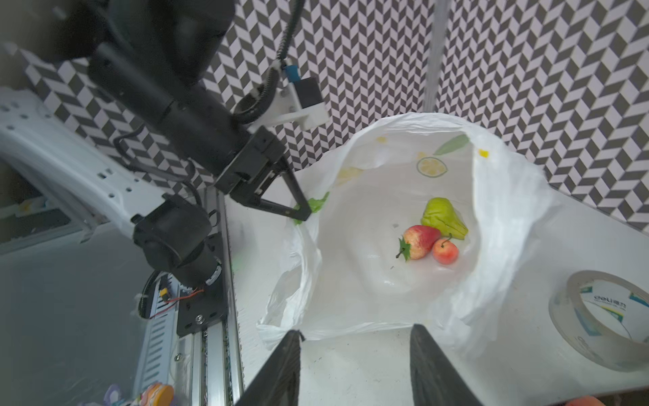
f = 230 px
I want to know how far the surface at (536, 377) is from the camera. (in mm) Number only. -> 269
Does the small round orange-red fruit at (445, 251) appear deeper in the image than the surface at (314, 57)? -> No
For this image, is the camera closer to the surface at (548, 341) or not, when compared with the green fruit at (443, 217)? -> Yes
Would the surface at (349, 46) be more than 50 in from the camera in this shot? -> No
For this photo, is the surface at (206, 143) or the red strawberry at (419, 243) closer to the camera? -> surface at (206, 143)
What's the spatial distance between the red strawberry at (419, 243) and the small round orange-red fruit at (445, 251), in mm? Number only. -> 45
